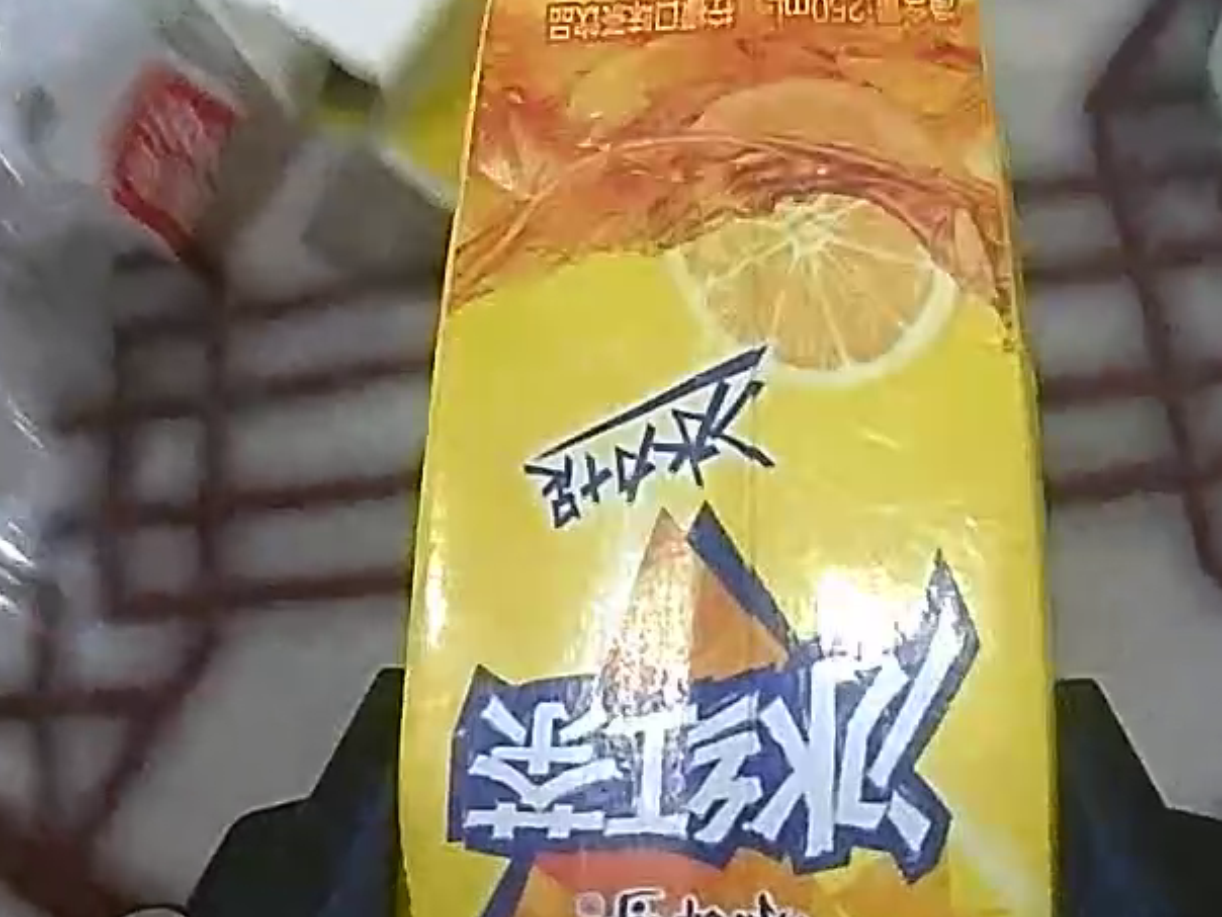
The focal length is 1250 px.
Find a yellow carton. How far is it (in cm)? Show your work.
Pixel: (725, 640)
Edges: (411, 626), (1042, 626)
Size in the image = 1042 − 411 = 631 px
True size ≈ 5.3 cm
Depth = focal length × true size ÷ size in the image = 1250 × 5.3 ÷ 631 = 10.5 cm
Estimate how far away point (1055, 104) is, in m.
0.183
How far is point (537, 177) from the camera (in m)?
0.122
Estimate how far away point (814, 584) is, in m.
0.103
